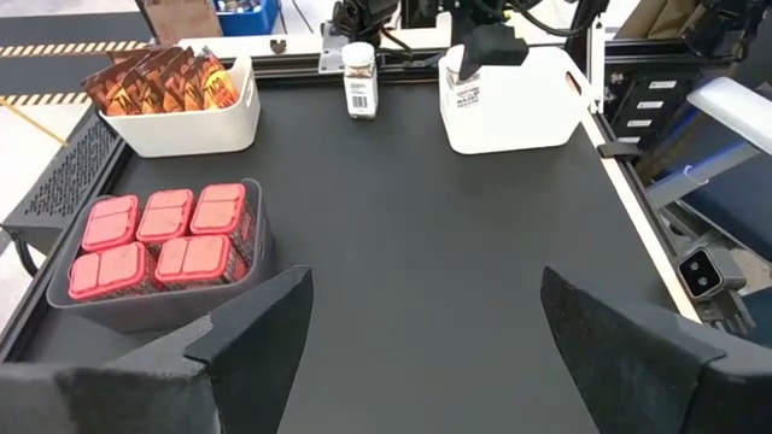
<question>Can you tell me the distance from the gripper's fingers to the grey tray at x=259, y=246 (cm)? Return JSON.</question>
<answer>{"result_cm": 32.2}</answer>
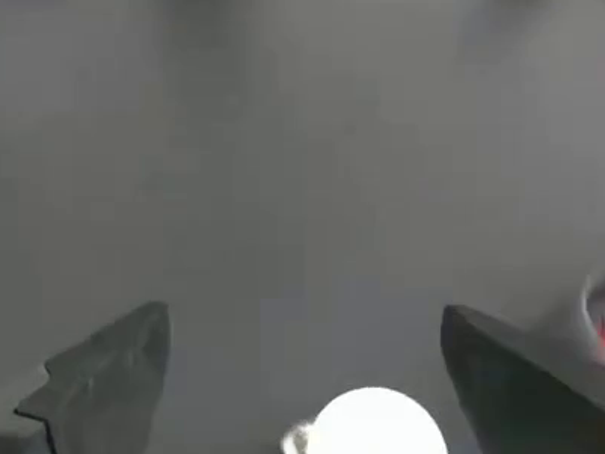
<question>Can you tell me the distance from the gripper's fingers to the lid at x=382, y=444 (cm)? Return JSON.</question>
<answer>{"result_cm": 7.5}</answer>
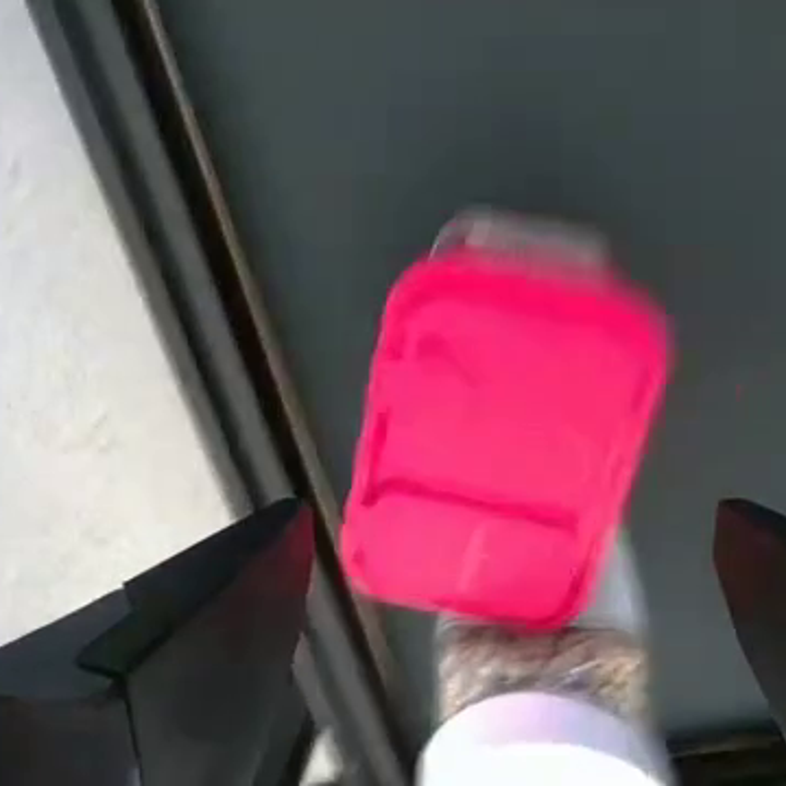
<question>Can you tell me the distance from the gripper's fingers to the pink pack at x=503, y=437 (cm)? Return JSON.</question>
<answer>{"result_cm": 1.7}</answer>
